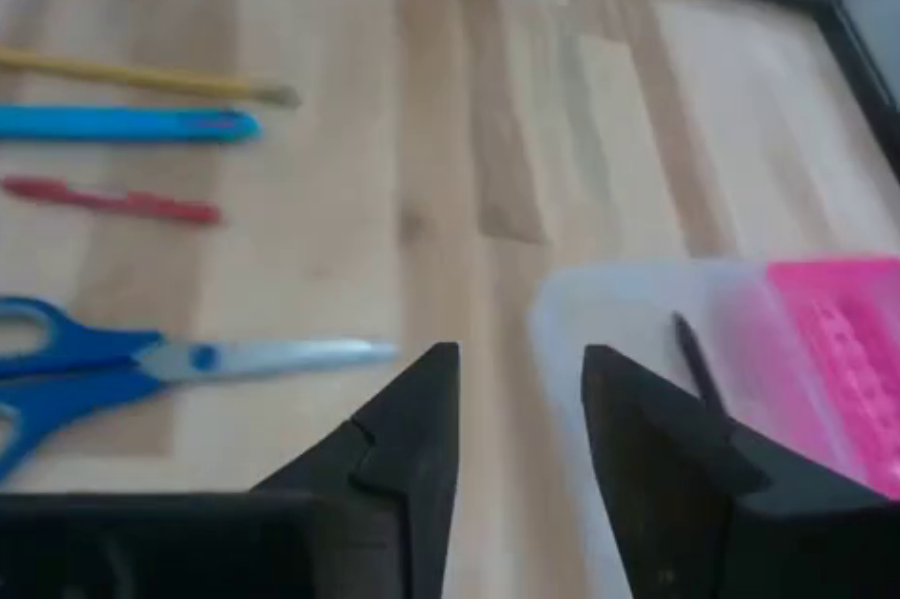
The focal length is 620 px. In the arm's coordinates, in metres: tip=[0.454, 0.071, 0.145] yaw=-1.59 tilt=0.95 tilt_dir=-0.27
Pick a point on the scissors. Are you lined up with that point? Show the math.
Scissors: at (46, 362)
Going straight down, the gripper lands at: (357, 514)
Error right in the image ≈ -0.118 m
Error up in the image ≈ 0.043 m
Image right, in the arm's axes = (cos(yaw), sin(yaw)) = (cos(-1.59), sin(-1.59)) = (-0.019, -1.000)
Image up, in the arm's axes = (-sin(yaw), cos(yaw)) = (1.000, -0.019)
Move = error right × image right + error up × image up = -0.118 × (-0.019, -1.000) + 0.043 × (1.000, -0.019) = (0.045, 0.117) m
Goal = tip + move = (0.454, 0.071) + (0.045, 0.117) = (0.499, 0.188) m
Length of the move = √(0.045² + 0.117²) = 0.125 m
Lined up (within 0.02 m)? 0.125 ≥ 0.02, so no
